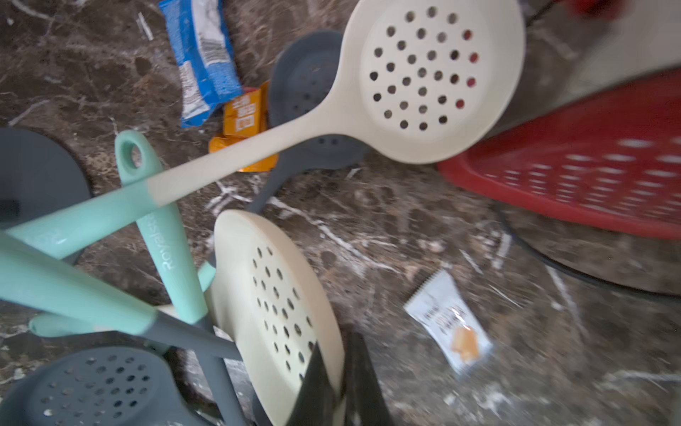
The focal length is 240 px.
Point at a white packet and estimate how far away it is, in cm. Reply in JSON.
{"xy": [436, 306], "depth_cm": 23.1}
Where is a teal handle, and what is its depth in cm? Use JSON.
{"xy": [57, 296], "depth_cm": 10.0}
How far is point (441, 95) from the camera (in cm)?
15.0
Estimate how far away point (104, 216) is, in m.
0.108
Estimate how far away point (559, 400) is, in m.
0.251
